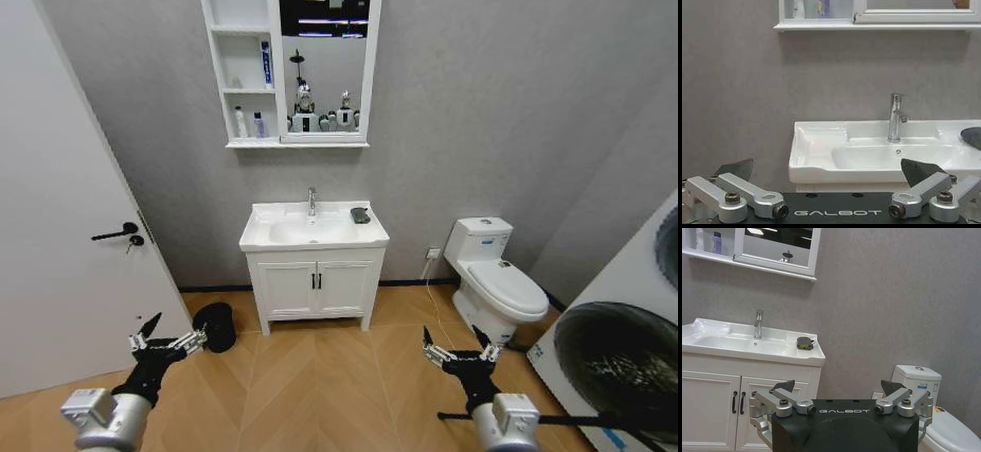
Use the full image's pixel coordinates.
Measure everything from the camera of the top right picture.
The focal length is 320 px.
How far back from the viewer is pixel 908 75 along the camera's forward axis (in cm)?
132.2

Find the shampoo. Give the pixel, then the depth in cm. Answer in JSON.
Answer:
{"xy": [825, 2], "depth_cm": 116.8}

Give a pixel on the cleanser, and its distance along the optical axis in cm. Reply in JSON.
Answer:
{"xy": [798, 1], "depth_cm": 117.7}

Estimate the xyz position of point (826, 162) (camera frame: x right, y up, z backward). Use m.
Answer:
(-0.017, -0.155, -0.993)

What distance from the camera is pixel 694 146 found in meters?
1.335

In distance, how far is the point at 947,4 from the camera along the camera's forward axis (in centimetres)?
121.0

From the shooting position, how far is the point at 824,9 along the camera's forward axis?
117.1 centimetres

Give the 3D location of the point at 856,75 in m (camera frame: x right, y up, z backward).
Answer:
(0.101, 0.149, -1.311)

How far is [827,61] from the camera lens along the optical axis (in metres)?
1.294

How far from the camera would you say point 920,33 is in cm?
129.3

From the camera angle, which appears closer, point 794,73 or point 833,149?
point 833,149

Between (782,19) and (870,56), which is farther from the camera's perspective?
(870,56)

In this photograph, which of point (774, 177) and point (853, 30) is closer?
point (853, 30)

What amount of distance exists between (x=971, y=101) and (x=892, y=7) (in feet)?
1.702

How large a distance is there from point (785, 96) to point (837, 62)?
25.6cm

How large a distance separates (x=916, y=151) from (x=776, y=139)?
1.865ft

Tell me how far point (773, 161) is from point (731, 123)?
241 mm

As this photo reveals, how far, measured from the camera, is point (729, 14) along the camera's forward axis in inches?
48.98

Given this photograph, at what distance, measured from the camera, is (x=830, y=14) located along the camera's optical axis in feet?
4.132
